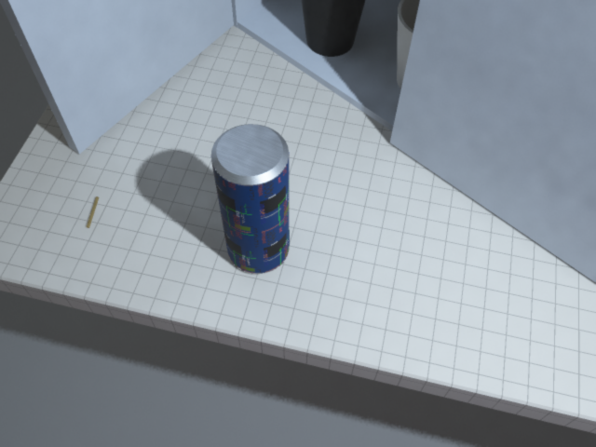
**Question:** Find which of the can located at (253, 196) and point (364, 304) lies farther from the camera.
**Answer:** point (364, 304)

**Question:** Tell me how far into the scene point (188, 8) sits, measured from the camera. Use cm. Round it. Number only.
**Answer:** 60

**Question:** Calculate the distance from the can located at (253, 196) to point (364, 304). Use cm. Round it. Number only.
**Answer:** 15

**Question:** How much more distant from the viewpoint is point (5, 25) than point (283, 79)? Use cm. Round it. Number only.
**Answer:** 96

